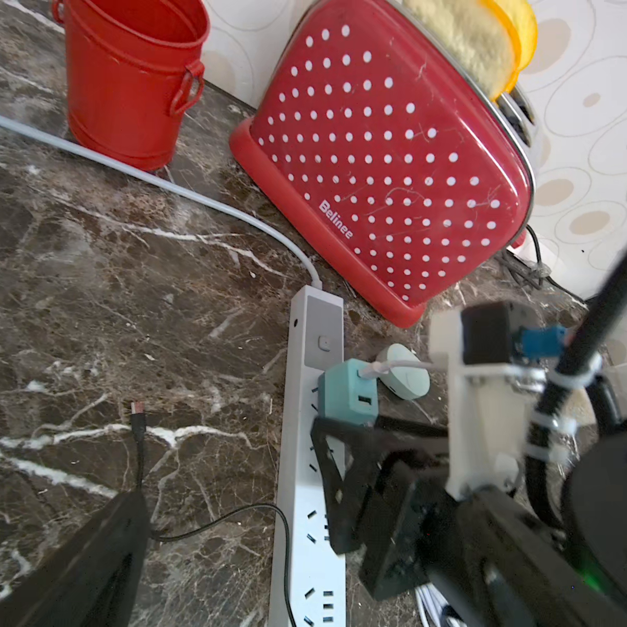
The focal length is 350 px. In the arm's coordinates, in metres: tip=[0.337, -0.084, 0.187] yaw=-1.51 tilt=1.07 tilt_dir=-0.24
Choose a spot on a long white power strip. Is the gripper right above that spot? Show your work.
Long white power strip: pixel (317, 573)
Going straight down, the gripper lands at: (170, 522)
Error right in the picture ≈ 0.093 m
Error up in the picture ≈ -0.028 m
Picture right, in the arm's axes = (cos(yaw), sin(yaw)) = (cos(-1.51), sin(-1.51)) = (0.061, -0.998)
Picture up, in the arm's axes = (-sin(yaw), cos(yaw)) = (0.998, 0.061)
Move = error right × picture right + error up × picture up = 0.093 × (0.061, -0.998) + (-0.028) × (0.998, 0.061) = (-0.022, -0.095) m
Target = tip + move = (0.337, -0.084) + (-0.022, -0.095) = (0.315, -0.179) m
Distance to move = √((-0.022)² + (-0.095)²) = 0.098 m
Lined up (within 0.02 m)? 0.098 ≥ 0.02, so no
